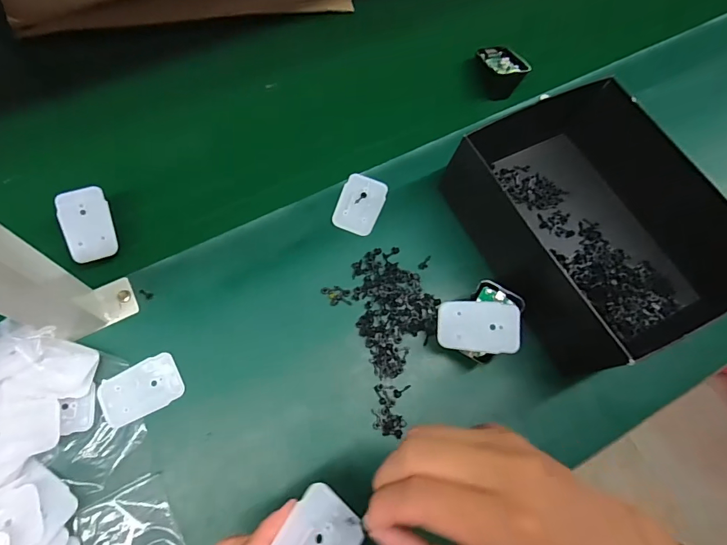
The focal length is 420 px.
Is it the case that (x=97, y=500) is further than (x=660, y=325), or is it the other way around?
(x=660, y=325)

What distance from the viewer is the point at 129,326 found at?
14.66 inches

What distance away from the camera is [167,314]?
379mm

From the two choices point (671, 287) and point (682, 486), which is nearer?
point (671, 287)

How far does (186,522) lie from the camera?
0.324 meters

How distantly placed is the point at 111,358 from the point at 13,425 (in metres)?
0.085

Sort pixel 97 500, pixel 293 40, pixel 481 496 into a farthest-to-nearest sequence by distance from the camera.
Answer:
pixel 293 40 → pixel 97 500 → pixel 481 496

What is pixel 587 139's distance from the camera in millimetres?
500

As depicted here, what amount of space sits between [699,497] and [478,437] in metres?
1.418

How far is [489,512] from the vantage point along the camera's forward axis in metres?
0.192

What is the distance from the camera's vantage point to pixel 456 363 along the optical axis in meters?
0.409

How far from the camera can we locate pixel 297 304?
0.400 m

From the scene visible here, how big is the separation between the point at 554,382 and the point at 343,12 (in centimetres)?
51.5

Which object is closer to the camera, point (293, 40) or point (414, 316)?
point (414, 316)

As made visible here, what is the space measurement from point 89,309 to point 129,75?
0.321 metres

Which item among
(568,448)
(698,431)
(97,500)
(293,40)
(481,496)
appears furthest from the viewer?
(698,431)

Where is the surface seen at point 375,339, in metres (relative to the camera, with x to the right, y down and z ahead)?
(0.010, 0.063, 0.401)

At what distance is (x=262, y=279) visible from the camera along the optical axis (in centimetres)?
39.8

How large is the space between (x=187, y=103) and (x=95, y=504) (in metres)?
0.460

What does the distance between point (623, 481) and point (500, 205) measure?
42.08 inches

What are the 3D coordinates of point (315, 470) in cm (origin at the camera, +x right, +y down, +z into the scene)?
(-4.2, 16.7, 35.4)

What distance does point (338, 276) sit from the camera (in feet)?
1.376

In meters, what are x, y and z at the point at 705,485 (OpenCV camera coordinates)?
(0.895, 0.564, 1.230)
